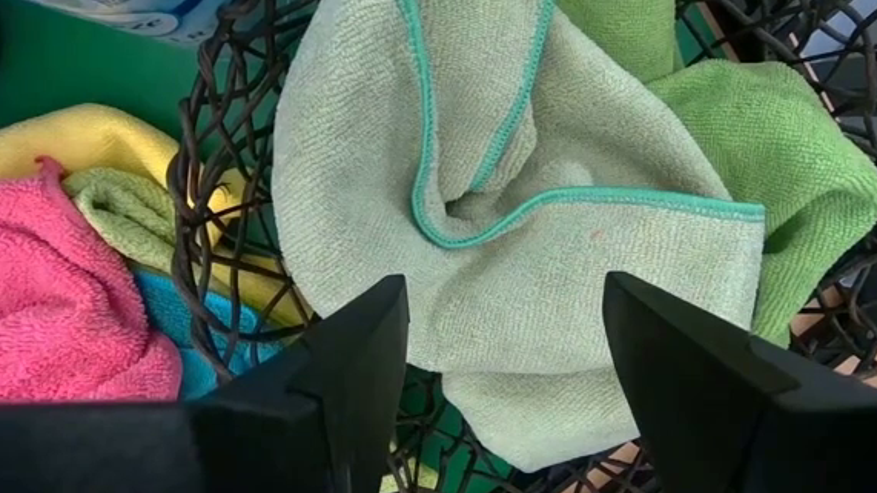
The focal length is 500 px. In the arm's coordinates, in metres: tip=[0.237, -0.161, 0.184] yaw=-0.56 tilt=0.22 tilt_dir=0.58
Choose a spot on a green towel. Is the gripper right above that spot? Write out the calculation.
Green towel: pixel (122, 200)
Going straight down, the gripper lands at: (460, 227)
Error right in the image ≈ -0.155 m
Error up in the image ≈ 0.009 m
Image right, in the arm's axes = (cos(yaw), sin(yaw)) = (cos(-0.56), sin(-0.56)) = (0.847, -0.531)
Image up, in the arm's axes = (-sin(yaw), cos(yaw)) = (0.531, 0.847)
Move = error right × image right + error up × image up = -0.155 × (0.847, -0.531) + 0.009 × (0.531, 0.847) = (-0.127, 0.090) m
Target = tip + move = (0.237, -0.161) + (-0.127, 0.090) = (0.110, -0.071) m
Length of the move = √((-0.127)² + 0.090²) = 0.156 m
Lined up (within 0.02 m)? 0.156 ≥ 0.02, so no
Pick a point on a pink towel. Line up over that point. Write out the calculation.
Pink towel: pixel (63, 344)
Going straight down, the gripper lands at: (460, 227)
Error right in the image ≈ -0.168 m
Error up in the image ≈ -0.049 m
Image right, in the arm's axes = (cos(yaw), sin(yaw)) = (cos(-0.56), sin(-0.56)) = (0.847, -0.531)
Image up, in the arm's axes = (-sin(yaw), cos(yaw)) = (0.531, 0.847)
Move = error right × image right + error up × image up = -0.168 × (0.847, -0.531) + (-0.049) × (0.531, 0.847) = (-0.168, 0.048) m
Target = tip + move = (0.237, -0.161) + (-0.168, 0.048) = (0.069, -0.113) m
Length of the move = √((-0.168)² + 0.048²) = 0.175 m
Lined up already (within 0.02 m)? 0.175 ≥ 0.02, so no
